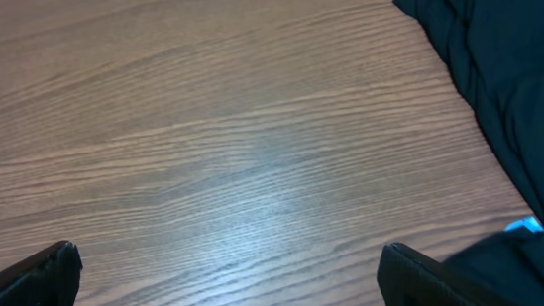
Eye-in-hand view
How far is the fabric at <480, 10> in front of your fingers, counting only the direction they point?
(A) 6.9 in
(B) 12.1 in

B

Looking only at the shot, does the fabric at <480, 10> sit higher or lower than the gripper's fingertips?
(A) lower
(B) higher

B

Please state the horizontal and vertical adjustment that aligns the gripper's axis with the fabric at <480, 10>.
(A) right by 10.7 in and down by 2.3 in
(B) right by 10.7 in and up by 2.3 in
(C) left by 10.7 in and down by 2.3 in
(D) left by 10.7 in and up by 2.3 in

B

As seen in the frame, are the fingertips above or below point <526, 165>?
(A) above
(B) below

B

